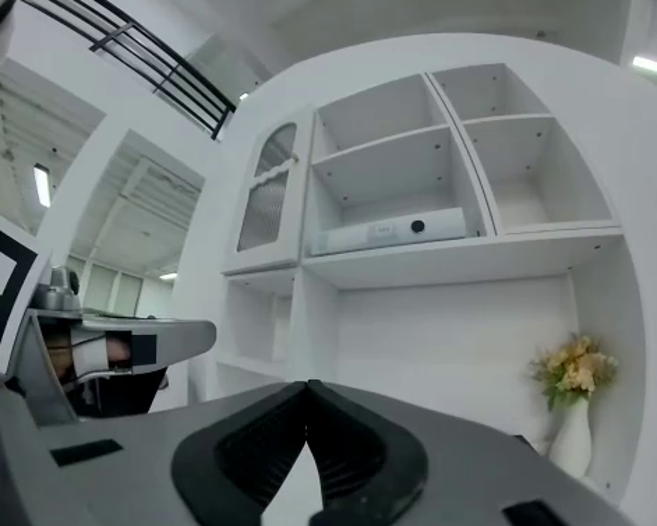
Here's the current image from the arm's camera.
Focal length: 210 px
1. Tell me the distance from the camera to the door located at (x=269, y=197). (Unit: metres)
0.620 meters.
2. quick q: the spot at pixel (x=248, y=261) farther from cam than the spot at pixel (x=292, y=94)?
No.
3. I'd like to know the distance between the door located at (x=269, y=197) and the spot at pixel (x=218, y=207). (Unit: metres)
About 0.909 meters, straight-line.
4. Which is more close to camera, the spot at pixel (x=218, y=207) or the spot at pixel (x=370, y=170)?
That would be the spot at pixel (x=370, y=170).
5. If I'm looking through this camera, how far away is the spot at pixel (x=168, y=263)? (Unit: metres)
That's 4.242 meters.
6. How far would I have to move to get from the spot at pixel (x=233, y=247) to the spot at pixel (x=370, y=170) in a straight line? (Unit: metres)
It's about 0.479 meters.
